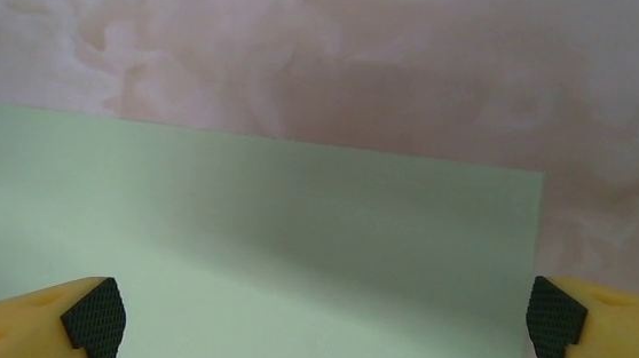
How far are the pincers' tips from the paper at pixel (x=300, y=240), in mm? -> 28
